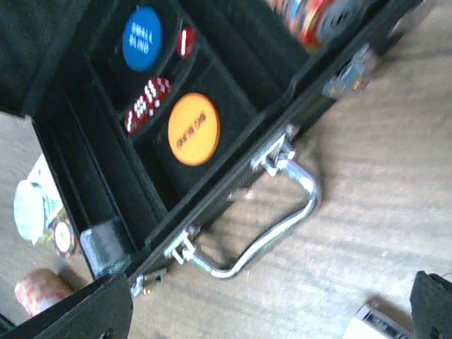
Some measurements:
Query: Which horizontal direction in the frame should the gripper slide to line up with the blue disc at (142, 30)?
Result: Left
Query: Relative to the case handle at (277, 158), is the blue disc at (142, 30) up or down in the image?
Result: Up
Query: If the blue disc at (142, 30) were pushed to the case handle, would it move closer to the viewer or farther from the viewer?
Result: Closer
Query: Tell me: right or left, which direction moves the gripper away from the orange disc at (193, 129)?
Result: Right
Query: Moving the case handle horizontally to reach the orange disc at (193, 129): right or left?
Result: Left
Query: After a forward step of 9 inches, would the gripper's fingertips sit short of the orange disc at (193, 129)?
Result: No
Query: Measured from the orange disc at (193, 129), is the blue disc at (142, 30) up or down in the camera frame?
Result: Up
